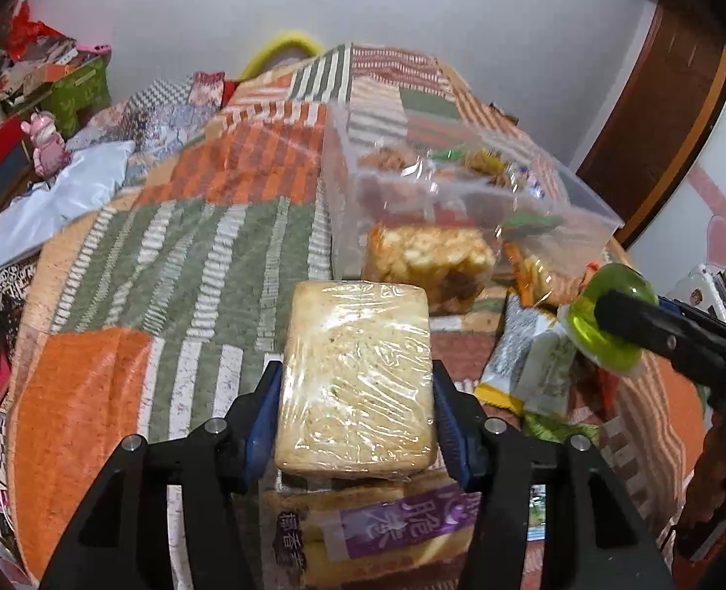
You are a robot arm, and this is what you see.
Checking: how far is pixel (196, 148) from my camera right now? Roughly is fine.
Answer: 11 inches
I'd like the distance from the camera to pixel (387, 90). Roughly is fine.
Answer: 17 inches
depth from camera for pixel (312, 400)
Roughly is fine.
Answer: 4 inches
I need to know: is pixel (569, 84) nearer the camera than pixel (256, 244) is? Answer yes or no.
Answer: no
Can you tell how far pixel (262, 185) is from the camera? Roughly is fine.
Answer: 9 inches
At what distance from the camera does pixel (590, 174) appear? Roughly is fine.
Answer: 65 inches
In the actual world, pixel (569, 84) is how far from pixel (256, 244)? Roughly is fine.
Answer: 88 inches
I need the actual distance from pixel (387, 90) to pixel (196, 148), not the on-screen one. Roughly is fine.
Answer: 13 inches
